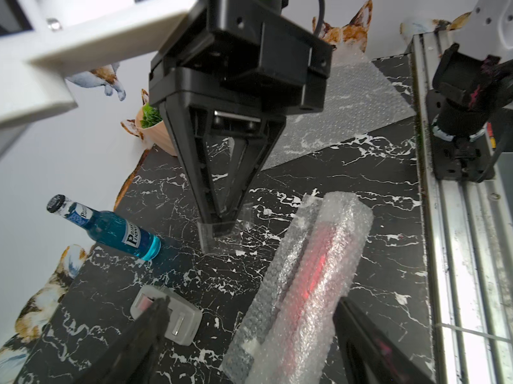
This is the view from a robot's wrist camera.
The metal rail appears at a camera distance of 31.4 centimetres.
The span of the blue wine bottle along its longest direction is 21.1 centimetres.
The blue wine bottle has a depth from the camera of 37.6 centimetres.
